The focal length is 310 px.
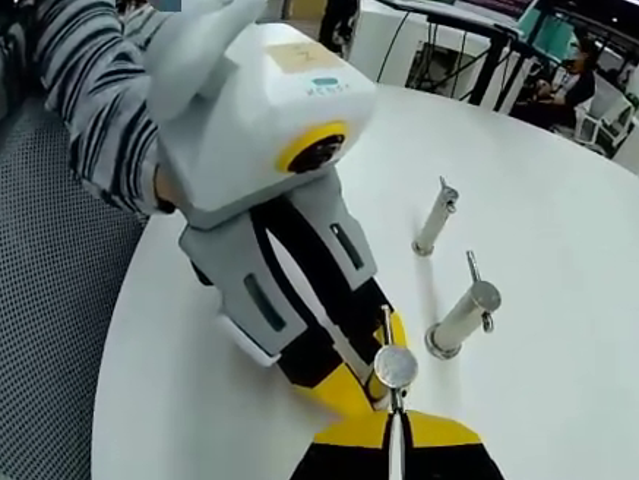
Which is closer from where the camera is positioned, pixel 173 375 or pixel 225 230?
pixel 225 230

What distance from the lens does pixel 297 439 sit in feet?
0.48

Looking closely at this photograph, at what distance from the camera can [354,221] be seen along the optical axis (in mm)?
159

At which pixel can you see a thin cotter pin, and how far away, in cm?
(386,327), 14.7 cm

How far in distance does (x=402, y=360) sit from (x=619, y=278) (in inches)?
13.94

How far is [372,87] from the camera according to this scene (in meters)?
0.10

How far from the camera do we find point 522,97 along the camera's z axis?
169.5 centimetres

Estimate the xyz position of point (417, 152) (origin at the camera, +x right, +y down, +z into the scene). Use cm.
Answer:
(11.3, -10.6, 34.8)

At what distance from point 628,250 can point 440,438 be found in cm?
46.4

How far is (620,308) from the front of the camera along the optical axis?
217 millimetres

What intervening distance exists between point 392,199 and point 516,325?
6.24 inches

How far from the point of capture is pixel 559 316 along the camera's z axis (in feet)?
0.68

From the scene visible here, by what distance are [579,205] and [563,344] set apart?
0.27 m

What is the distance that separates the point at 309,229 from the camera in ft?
0.49

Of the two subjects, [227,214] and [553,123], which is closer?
[227,214]

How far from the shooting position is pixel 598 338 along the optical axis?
191 mm

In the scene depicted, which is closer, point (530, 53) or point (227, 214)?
point (227, 214)

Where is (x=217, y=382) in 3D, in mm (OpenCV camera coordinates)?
(-65, 82, 166)
